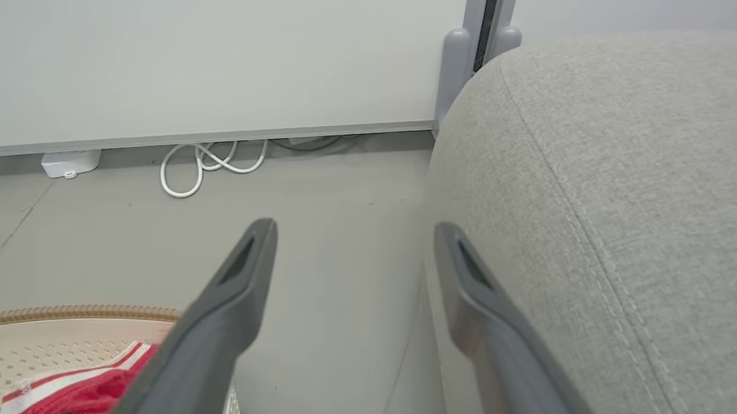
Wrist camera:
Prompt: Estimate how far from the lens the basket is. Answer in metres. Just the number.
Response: 0.356

